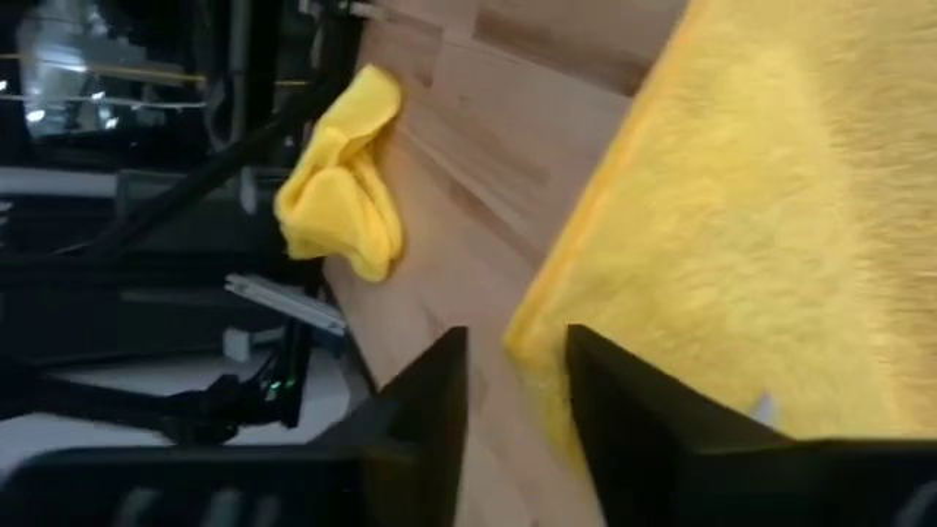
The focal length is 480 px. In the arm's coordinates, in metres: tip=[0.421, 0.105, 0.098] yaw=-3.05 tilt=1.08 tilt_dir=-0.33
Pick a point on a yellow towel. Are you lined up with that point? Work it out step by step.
Yellow towel: pixel (337, 212)
Where the gripper would land if lowered vertically: (672, 332)
Gap right in the picture ≈ -0.320 m
Gap up in the picture ≈ 0.068 m
Picture right, in the arm's axes = (cos(yaw), sin(yaw)) = (cos(-3.05), sin(-3.05)) = (-0.996, -0.091)
Picture up, in the arm's axes = (-sin(yaw), cos(yaw)) = (0.091, -0.996)
Move = gap right · picture right + gap up · picture up = -0.320 · (-0.996, -0.091) + 0.068 · (0.091, -0.996) = (0.325, -0.039) m
New position = tip + move = (0.421, 0.105) + (0.325, -0.039) = (0.746, 0.066) m
Length of the move = √(0.325² + (-0.039)²) = 0.327 m
Lined up (within 0.02 m)? 0.327 ≥ 0.02, so no
